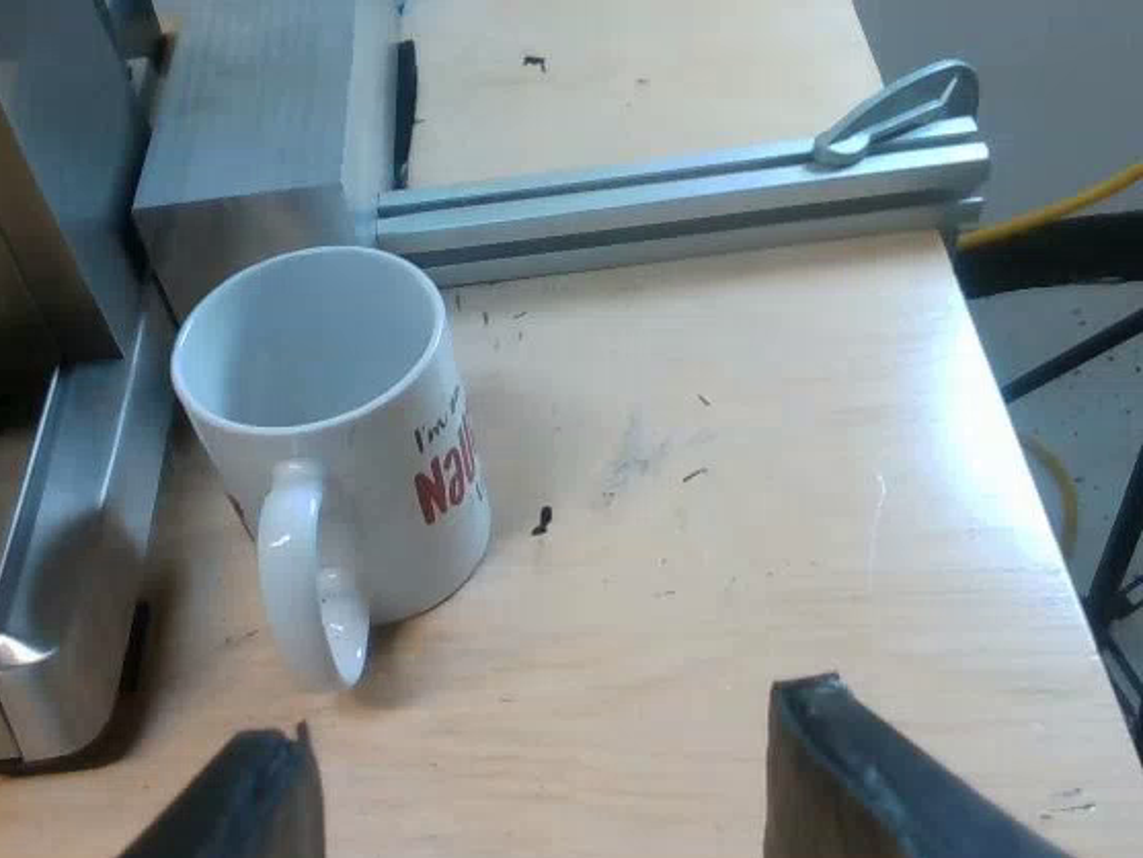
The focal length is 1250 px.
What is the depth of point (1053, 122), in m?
1.348
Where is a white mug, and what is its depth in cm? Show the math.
Position in the image: (314, 374)
Endpoints: (275, 259), (414, 612)
Size in the image = sqrt((414 - 275)**2 + (612 - 259)**2) = 379 px
Physical size ~ 12.0 cm
Depth = focal length * physical size / size in the image = 1250 * 12.0 / 379 = 39.6 cm
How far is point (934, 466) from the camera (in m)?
0.425
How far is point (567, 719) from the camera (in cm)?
38.1
